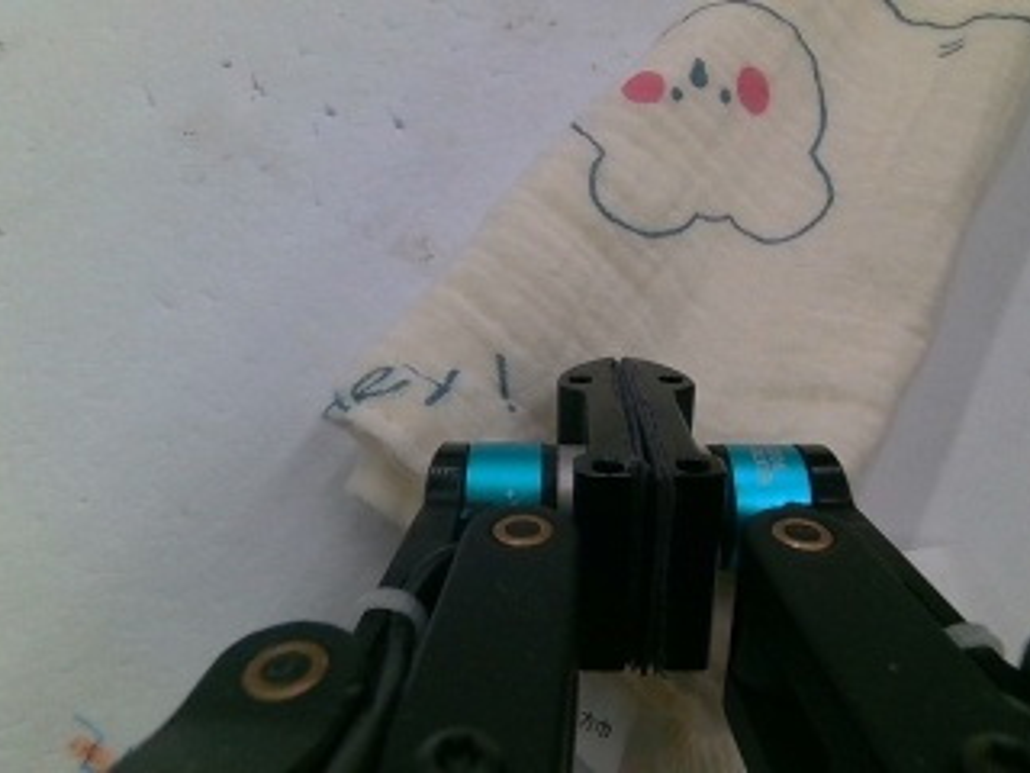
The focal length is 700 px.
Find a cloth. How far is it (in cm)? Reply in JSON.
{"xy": [722, 236], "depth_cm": 12.5}
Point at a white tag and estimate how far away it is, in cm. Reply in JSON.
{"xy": [603, 716], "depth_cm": 8.2}
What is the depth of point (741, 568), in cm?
7.1
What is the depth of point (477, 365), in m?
0.100
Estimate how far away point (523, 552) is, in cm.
6.6
